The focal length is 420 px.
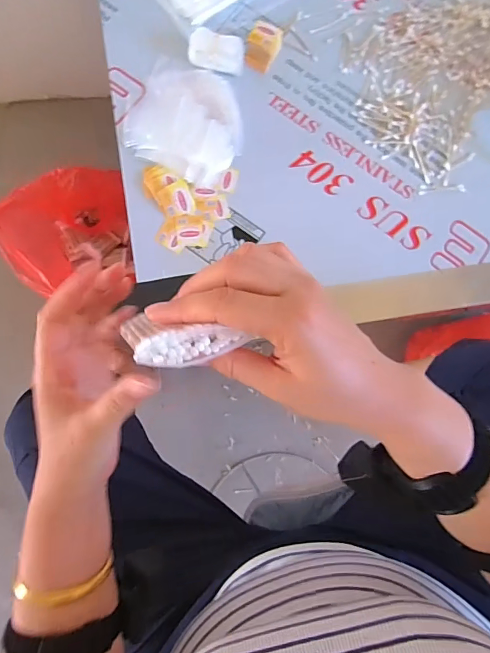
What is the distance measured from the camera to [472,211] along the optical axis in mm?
836

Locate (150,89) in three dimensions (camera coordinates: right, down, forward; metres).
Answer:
(-0.149, -0.373, 0.665)

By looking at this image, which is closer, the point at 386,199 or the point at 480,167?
the point at 386,199

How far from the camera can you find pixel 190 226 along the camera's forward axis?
0.629m

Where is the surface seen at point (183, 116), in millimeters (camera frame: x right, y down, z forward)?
(-94, -323, 650)

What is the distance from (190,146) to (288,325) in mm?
509

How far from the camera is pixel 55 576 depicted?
0.943 feet

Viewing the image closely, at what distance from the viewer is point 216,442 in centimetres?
104.2

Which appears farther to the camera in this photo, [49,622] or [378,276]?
[378,276]

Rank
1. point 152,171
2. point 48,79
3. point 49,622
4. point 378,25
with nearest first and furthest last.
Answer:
point 49,622, point 152,171, point 378,25, point 48,79

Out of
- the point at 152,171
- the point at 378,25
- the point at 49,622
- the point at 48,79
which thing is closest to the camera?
the point at 49,622

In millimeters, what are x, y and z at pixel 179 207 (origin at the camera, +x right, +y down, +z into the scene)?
(-97, -177, 629)

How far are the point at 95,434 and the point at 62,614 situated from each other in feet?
0.440

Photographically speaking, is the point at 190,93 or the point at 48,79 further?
the point at 48,79

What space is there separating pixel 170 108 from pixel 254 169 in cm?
16.1

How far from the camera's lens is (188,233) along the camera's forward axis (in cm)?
62.8

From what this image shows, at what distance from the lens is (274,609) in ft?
1.078

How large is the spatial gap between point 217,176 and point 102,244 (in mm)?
505

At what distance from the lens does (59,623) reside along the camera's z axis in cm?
28.6

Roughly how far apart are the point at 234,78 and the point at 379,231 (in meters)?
0.336

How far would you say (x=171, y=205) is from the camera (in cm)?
62.7

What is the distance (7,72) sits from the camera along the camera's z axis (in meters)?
1.204

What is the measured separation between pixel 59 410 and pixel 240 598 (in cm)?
22.1
